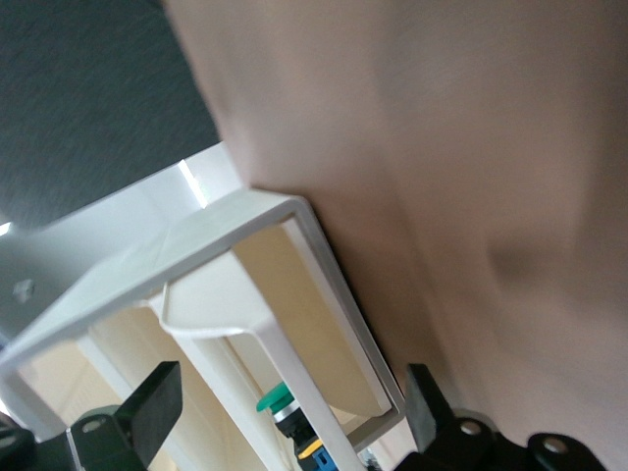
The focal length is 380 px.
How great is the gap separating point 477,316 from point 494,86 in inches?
4.37

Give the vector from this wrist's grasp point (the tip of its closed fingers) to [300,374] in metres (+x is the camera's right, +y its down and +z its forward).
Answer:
(0.001, 0.016, 0.056)

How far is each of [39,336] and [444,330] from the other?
308mm

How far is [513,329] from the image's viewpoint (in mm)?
157

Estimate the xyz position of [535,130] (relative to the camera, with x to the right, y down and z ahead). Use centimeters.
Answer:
(5.8, -2.9, 10.1)

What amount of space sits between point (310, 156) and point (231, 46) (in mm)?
136

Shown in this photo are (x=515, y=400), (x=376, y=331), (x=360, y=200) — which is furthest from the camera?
(x=376, y=331)

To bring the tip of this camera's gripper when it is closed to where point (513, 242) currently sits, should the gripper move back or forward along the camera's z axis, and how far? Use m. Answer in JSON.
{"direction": "back", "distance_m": 0.034}

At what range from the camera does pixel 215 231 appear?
362mm

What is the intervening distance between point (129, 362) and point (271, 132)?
9.80 inches

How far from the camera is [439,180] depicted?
0.152 metres

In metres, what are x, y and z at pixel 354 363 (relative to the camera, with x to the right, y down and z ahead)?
(0.041, 0.135, 0.416)

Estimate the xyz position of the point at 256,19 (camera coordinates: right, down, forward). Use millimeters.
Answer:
(-39, -143, 245)

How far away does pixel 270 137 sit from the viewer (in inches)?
14.75

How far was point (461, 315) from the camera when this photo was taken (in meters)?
0.193

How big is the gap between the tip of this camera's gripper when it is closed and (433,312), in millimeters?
102

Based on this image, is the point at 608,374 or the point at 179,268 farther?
the point at 179,268

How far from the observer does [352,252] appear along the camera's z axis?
31.5 cm

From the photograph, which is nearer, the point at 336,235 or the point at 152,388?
the point at 152,388

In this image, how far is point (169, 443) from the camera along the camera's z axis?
1.220ft

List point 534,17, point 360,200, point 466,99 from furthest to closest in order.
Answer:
point 360,200, point 466,99, point 534,17

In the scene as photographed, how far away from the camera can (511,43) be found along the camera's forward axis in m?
0.094

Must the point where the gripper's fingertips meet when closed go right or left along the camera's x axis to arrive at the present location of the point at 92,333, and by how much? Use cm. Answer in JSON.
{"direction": "left", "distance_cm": 17.6}

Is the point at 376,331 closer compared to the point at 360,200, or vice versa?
the point at 360,200

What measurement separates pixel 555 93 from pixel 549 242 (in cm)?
4.6

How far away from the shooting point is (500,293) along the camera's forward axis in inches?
6.02

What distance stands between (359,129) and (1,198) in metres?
2.799
